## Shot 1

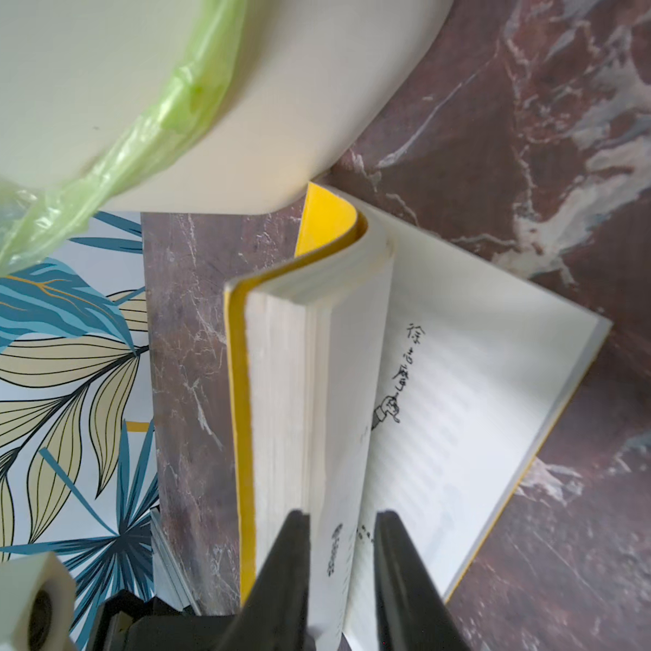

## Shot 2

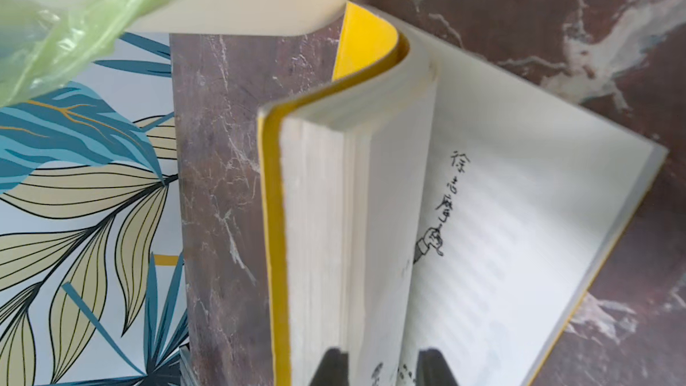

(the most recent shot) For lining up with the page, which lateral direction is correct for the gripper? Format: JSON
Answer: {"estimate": "right"}
